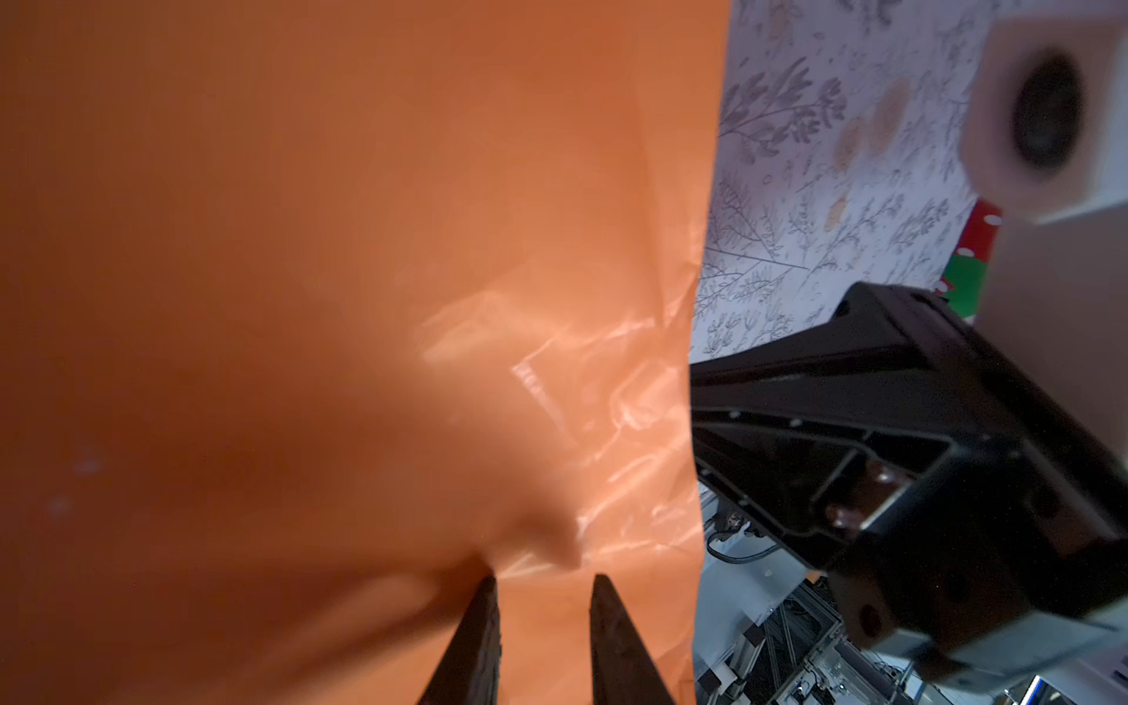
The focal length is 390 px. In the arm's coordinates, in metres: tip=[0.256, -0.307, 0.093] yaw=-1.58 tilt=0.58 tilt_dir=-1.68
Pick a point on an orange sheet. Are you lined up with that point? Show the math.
Orange sheet: pixel (354, 221)
Spot straight below the gripper: (542, 576)
Gap right in the picture ≈ -0.023 m
Gap up in the picture ≈ 0.082 m
Picture right, in the arm's axes = (cos(yaw), sin(yaw)) = (cos(-1.58), sin(-1.58)) = (-0.009, -1.000)
Picture up, in the arm's axes = (-sin(yaw), cos(yaw)) = (1.000, -0.009)
Move = gap right × picture right + gap up × picture up = -0.023 × (-0.009, -1.000) + 0.082 × (1.000, -0.009) = (0.082, 0.022) m
Target = tip + move = (0.256, -0.307) + (0.082, 0.022) = (0.338, -0.285) m
Distance to move = √(0.082² + 0.022²) = 0.085 m
Lined up (within 0.02 m)? 0.085 ≥ 0.02, so no
